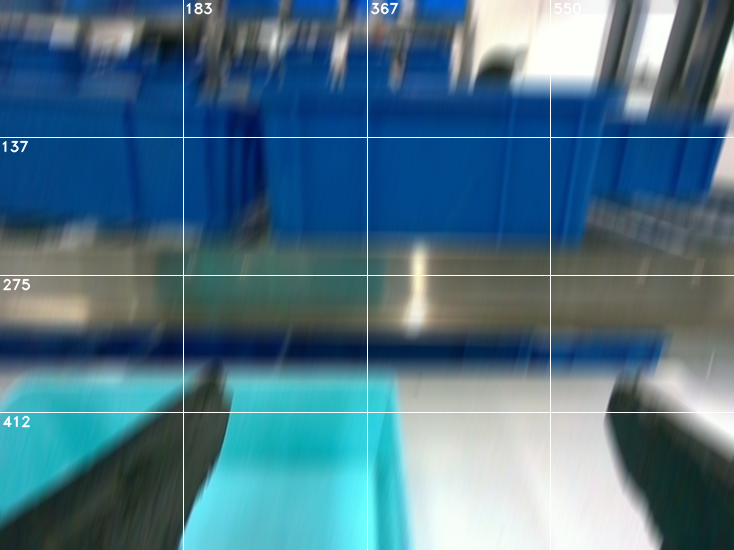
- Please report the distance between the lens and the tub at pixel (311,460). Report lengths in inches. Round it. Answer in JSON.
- {"estimate_in": 17}
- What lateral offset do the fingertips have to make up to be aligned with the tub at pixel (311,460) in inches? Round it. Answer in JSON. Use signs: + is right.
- {"right_in": -3}
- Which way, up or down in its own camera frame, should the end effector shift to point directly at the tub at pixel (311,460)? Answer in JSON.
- {"estimate": "down"}
